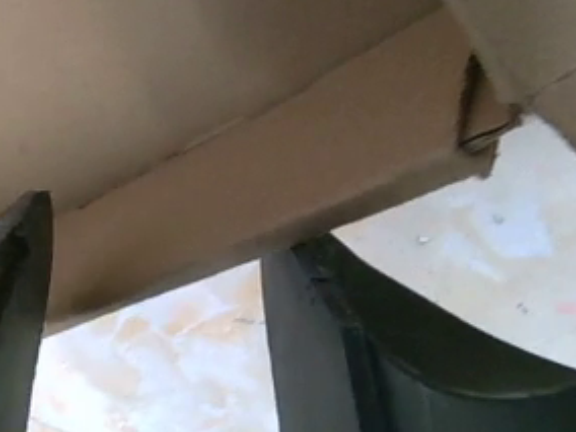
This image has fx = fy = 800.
<question>Compute the depth of pixel column 15, row 112 in camera coordinates. Tell me briefly.</question>
<answer>Approximately 8.0 inches.</answer>
<question>distance camera pixel column 319, row 230
Tell me briefly.</question>
<answer>4.8 inches, roughly.</answer>
<question>Range to pixel column 262, row 238? Tell me briefly.</question>
<answer>Its depth is about 4.9 inches.</answer>
<question>What margin of depth does pixel column 236, row 100 have over pixel column 402, row 327? Tell me briefly.</question>
<answer>The gap is 3.4 inches.</answer>
<question>How far do you reckon pixel column 319, row 230 is from pixel column 167, row 280? Tell me briefly.</question>
<answer>The distance is about 1.3 inches.</answer>
<question>what is distance of pixel column 167, row 280 to the camera
Tell me briefly.</question>
<answer>5.4 inches or so.</answer>
<question>please estimate depth for pixel column 428, row 1
Tell me briefly.</question>
<answer>The camera is 6.1 inches from pixel column 428, row 1.</answer>
